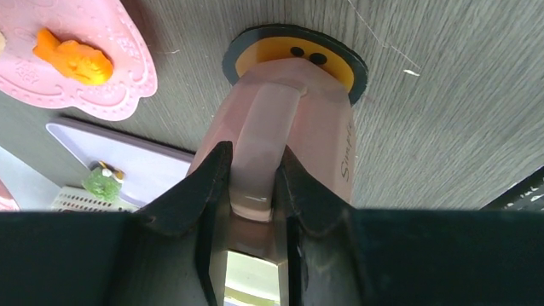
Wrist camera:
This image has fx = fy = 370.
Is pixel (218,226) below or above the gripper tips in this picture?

below

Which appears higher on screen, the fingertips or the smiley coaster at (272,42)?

the smiley coaster at (272,42)

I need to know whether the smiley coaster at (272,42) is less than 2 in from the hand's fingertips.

no

